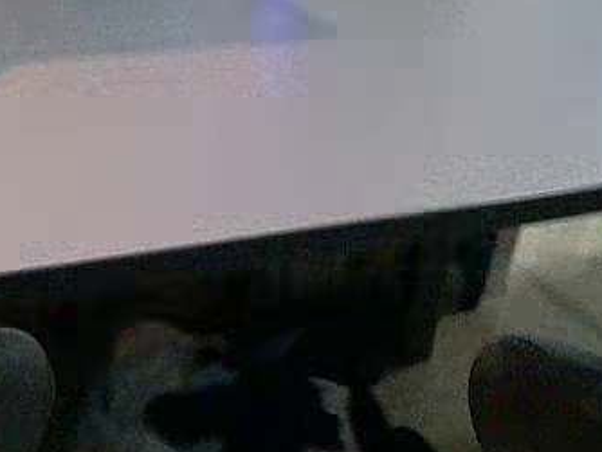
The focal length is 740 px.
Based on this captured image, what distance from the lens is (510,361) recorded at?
0.329 ft

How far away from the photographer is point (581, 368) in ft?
0.29

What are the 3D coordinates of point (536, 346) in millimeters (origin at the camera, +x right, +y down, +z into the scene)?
(30, 16, 99)

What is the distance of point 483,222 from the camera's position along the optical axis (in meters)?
0.31

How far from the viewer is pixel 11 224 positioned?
0.876ft

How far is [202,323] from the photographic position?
0.97 m

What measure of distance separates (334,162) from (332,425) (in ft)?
1.92

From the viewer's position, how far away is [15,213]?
0.28 metres

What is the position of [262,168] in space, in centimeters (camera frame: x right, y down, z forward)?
(-1.7, -2.4, 31.8)

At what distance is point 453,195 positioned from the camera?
1.010ft

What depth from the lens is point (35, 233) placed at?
263mm

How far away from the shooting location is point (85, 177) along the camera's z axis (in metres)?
0.30

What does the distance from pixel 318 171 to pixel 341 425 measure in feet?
1.97

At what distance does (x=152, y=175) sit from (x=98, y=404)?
58.5 cm

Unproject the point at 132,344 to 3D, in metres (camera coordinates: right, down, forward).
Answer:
(-0.215, 0.151, 0.916)
